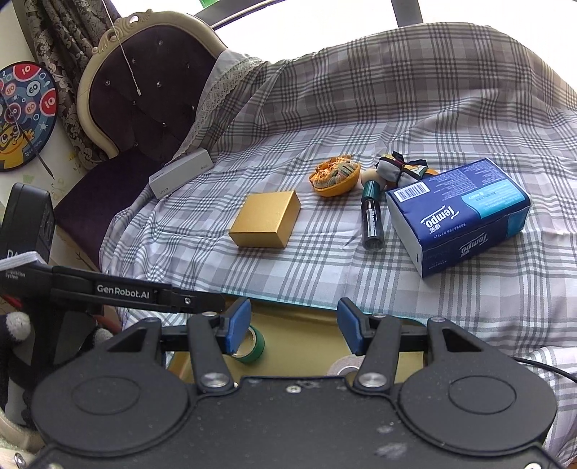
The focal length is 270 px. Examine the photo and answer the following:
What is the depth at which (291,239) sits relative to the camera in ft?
1.307

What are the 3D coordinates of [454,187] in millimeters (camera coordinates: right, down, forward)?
(186, -58, 272)

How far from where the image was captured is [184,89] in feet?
2.167

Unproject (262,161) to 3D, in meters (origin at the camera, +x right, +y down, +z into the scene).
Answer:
(-0.077, -0.174, 0.605)

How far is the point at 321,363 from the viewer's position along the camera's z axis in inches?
10.74

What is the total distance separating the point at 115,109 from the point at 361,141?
2.412 feet

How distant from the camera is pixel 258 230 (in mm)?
383

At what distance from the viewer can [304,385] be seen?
55 millimetres

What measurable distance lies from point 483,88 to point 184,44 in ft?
2.586

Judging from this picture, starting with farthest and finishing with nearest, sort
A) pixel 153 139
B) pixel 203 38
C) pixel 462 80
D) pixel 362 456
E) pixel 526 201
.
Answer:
pixel 153 139 → pixel 203 38 → pixel 462 80 → pixel 526 201 → pixel 362 456

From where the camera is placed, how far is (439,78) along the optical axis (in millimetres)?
445

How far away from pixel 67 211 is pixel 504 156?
1.037 m

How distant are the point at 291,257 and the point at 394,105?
0.428 m

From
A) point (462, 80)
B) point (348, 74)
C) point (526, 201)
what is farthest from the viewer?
point (348, 74)

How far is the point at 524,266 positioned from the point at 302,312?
0.279m

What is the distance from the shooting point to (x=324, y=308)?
0.936 ft

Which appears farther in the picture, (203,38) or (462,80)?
(203,38)

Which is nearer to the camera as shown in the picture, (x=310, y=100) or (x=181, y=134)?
(x=310, y=100)

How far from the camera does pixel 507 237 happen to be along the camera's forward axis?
10.21 inches

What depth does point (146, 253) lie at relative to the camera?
487 mm

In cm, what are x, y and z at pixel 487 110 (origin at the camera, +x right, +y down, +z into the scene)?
(40.9, -27.0, 42.0)

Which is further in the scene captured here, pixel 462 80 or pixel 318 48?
pixel 318 48

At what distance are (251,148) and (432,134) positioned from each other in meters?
0.452
